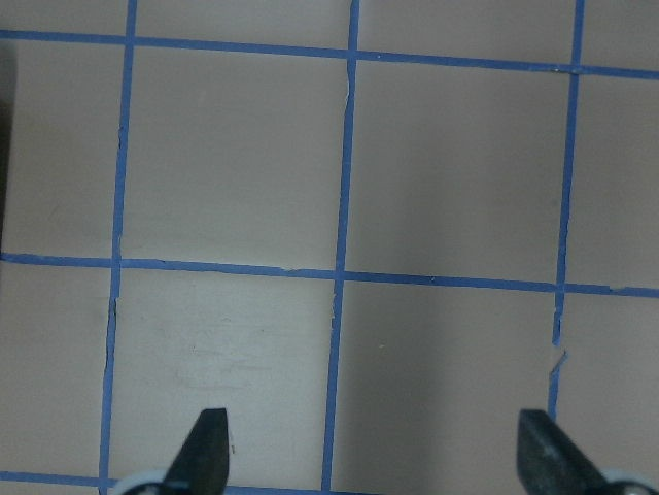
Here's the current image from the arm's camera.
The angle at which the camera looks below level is 89 deg.
